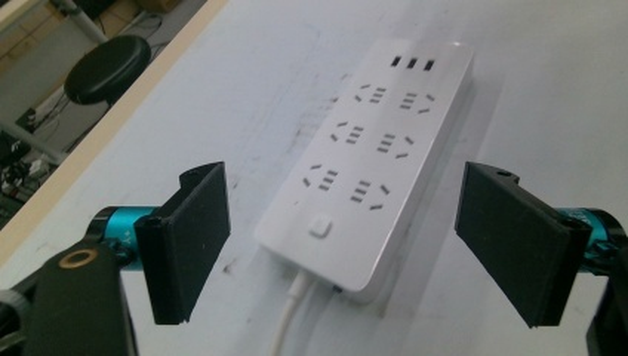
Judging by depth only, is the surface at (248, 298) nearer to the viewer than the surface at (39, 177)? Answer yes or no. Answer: yes
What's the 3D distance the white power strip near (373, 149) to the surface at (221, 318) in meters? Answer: about 0.160 m
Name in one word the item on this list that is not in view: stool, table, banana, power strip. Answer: Banana
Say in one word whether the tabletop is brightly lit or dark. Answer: Bright
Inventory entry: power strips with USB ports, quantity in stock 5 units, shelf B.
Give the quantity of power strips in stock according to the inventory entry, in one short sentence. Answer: The inventory lists 5 units in stock.
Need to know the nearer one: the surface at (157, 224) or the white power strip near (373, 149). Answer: the surface at (157, 224)
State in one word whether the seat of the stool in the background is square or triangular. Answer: Round
